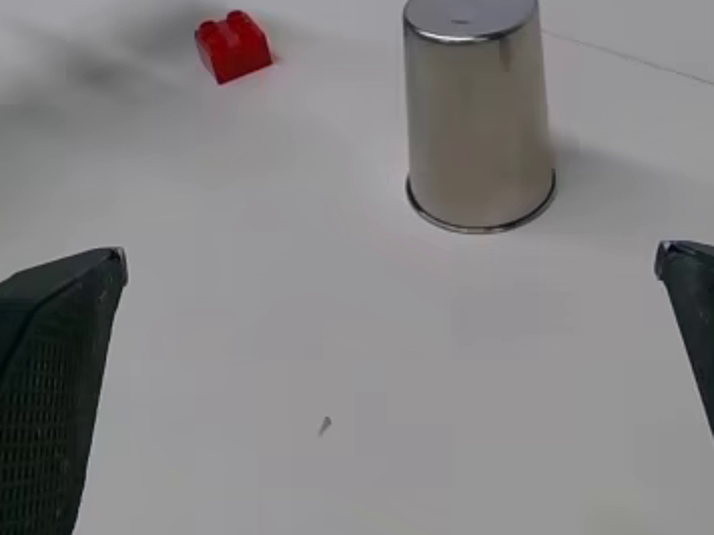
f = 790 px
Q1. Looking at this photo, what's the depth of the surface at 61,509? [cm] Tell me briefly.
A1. Close to 7.9 cm.

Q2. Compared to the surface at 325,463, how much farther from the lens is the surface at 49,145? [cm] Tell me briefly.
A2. About 13.7 cm further away.

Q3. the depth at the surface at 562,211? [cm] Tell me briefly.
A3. Looks like 30.4 cm.

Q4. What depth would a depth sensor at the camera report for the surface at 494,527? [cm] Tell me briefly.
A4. About 21.5 cm from the camera.

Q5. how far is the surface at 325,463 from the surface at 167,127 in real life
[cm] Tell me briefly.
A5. approx 20.4 cm

